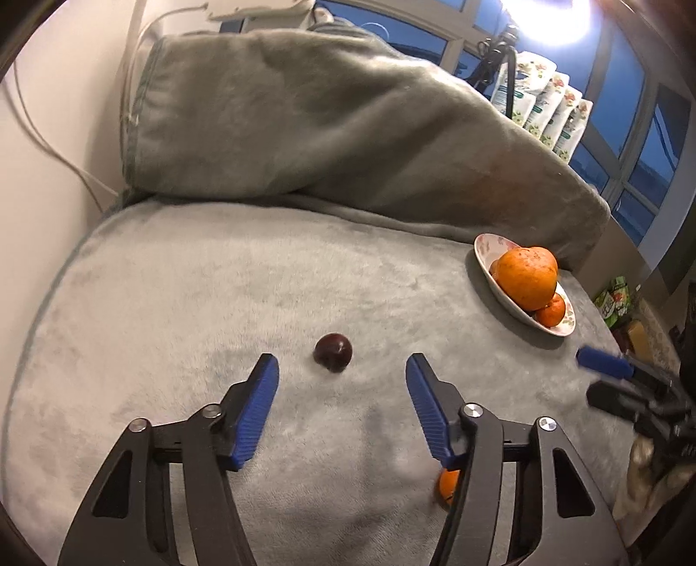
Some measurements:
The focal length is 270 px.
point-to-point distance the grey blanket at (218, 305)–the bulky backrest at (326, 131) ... 7.4 inches.
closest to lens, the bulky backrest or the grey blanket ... The grey blanket.
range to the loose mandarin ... 4.3 inches.
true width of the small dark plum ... 0.9 inches.
